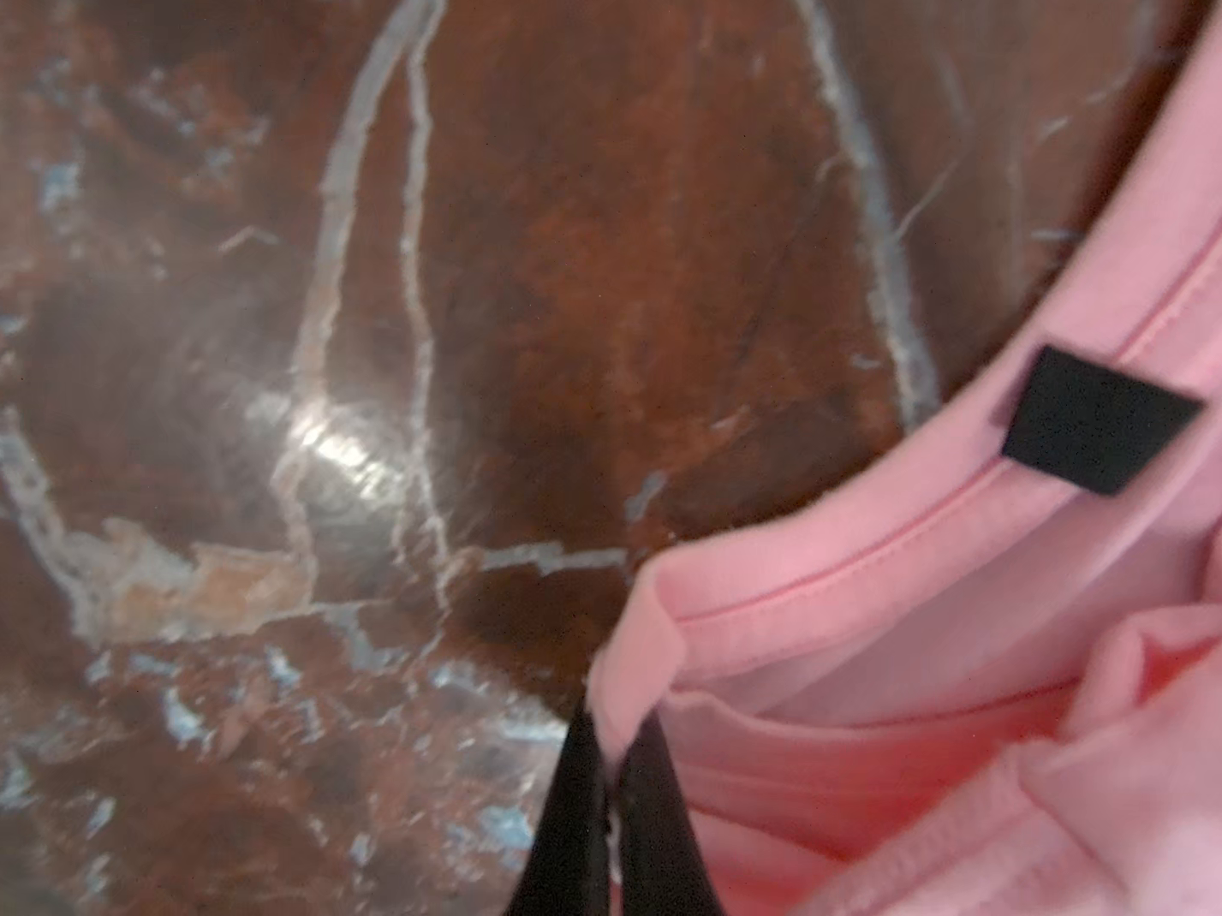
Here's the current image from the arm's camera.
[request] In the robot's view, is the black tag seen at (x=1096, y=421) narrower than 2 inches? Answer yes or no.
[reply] yes
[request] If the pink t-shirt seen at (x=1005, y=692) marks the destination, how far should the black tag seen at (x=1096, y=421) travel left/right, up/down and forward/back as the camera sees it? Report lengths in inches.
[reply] left: 0.1 inches, down: 1.7 inches, forward: 0.6 inches
